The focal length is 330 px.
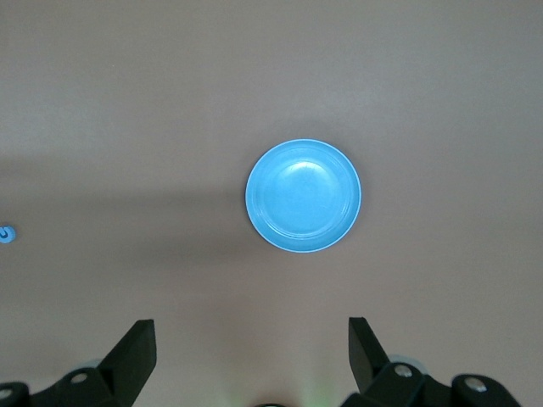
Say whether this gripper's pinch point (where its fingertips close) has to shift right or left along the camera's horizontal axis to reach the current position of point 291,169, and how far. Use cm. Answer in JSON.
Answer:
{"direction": "right", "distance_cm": 4.2}

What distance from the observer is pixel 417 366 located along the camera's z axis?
0.64 metres

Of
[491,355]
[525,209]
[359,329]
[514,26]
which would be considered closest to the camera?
[359,329]

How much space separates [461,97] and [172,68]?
48.7 centimetres

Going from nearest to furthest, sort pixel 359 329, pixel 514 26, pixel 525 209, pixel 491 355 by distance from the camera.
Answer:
pixel 359 329 < pixel 514 26 < pixel 525 209 < pixel 491 355

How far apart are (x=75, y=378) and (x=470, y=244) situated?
64.3 centimetres

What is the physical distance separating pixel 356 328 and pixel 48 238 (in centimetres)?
65.9

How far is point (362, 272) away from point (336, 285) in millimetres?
54

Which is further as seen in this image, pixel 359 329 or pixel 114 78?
pixel 114 78

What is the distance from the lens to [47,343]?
0.66 metres

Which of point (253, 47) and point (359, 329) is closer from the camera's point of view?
point (359, 329)

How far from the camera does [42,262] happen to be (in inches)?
24.50

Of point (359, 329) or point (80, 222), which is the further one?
point (80, 222)

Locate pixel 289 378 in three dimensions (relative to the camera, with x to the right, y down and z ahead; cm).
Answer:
(3.3, 34.8, 65.3)

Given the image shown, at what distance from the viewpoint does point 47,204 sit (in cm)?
60.0

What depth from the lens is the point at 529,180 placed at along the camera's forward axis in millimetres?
565

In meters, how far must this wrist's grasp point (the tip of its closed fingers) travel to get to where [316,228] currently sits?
0.43

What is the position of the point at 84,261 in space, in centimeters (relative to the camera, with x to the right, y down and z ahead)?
(-35.9, 10.8, 61.9)

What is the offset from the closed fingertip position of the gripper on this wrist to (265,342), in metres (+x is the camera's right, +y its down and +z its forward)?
(-0.004, 0.208, 0.475)

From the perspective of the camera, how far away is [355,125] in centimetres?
55.8

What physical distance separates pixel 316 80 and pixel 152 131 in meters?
0.29

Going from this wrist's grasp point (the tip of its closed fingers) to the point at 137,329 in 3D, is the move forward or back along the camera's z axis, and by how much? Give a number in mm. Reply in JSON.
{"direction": "back", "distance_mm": 24}

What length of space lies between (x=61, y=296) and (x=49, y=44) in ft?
1.50

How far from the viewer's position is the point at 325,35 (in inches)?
20.91

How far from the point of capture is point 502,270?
1.959 feet

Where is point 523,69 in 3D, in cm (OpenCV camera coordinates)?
(40.9, -22.2, 53.2)

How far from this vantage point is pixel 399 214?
58.4 cm
